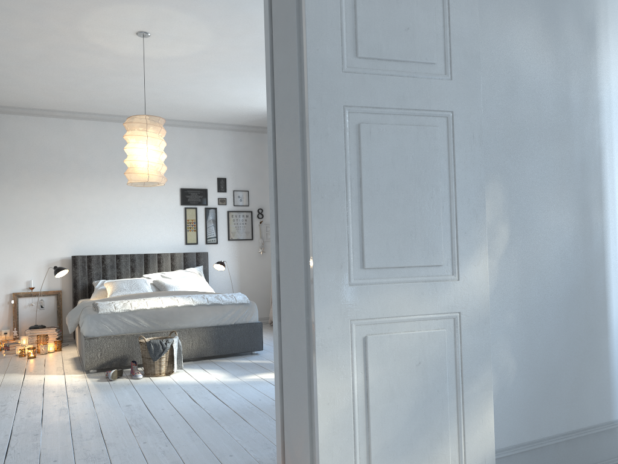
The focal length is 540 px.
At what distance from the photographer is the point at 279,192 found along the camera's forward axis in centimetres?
200

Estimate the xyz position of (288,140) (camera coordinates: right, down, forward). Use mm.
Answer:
(-75, -363, 1919)

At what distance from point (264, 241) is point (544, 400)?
5725 millimetres

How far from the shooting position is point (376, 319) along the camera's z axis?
1814 mm

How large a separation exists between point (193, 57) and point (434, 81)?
11.6 ft

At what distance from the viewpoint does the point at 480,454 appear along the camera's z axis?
1912 mm

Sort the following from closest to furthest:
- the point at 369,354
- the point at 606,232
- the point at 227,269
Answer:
the point at 369,354 → the point at 606,232 → the point at 227,269

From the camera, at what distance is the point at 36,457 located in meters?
2.72

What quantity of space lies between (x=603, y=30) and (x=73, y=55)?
4.20 meters

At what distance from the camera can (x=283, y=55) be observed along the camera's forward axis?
6.36 feet

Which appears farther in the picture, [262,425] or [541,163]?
[262,425]

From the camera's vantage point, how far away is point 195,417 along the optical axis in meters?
3.30

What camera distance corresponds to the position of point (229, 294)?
5.44 metres

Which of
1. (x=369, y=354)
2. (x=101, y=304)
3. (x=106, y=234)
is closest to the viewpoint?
(x=369, y=354)

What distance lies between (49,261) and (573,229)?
19.6 ft

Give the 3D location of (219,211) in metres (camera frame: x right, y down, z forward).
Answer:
(-1.24, -0.42, 7.46)

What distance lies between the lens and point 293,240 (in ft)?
6.21

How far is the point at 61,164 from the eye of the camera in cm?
660

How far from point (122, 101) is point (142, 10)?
2479 millimetres

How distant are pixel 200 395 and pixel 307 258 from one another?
239 cm

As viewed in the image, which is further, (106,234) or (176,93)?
(106,234)

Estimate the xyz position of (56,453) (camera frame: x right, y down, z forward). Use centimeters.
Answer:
(-131, 110, 277)

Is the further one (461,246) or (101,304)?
(101,304)
